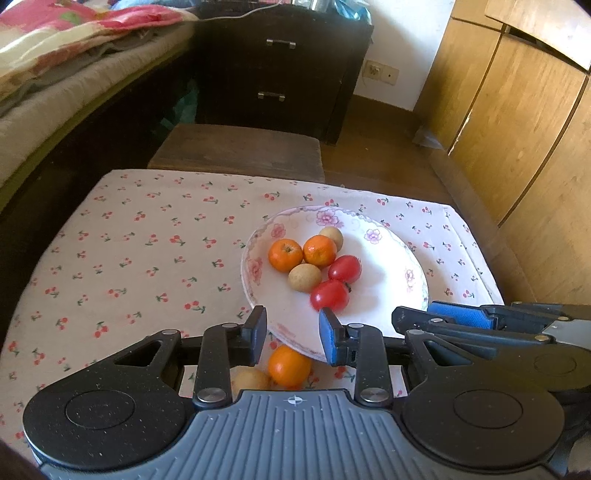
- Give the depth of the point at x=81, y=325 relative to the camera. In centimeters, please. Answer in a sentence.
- The point at x=81, y=325 sits about 19.1 cm away.
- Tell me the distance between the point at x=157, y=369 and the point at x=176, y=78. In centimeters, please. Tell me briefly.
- Best guess: 80.9 cm.
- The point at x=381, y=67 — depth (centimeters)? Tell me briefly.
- Roughly 107.6 cm from the viewpoint.
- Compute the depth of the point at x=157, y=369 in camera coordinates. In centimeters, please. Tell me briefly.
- 6.8 cm or so.
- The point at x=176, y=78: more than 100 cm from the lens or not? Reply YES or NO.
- NO
